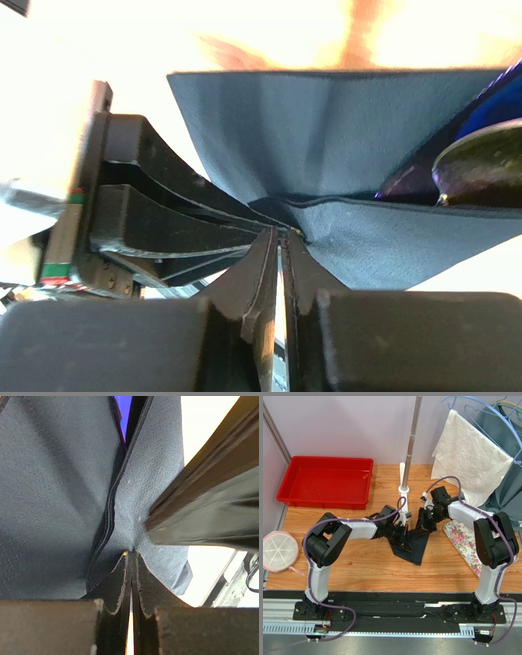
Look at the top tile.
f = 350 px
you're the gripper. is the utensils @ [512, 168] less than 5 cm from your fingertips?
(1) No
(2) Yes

(1)

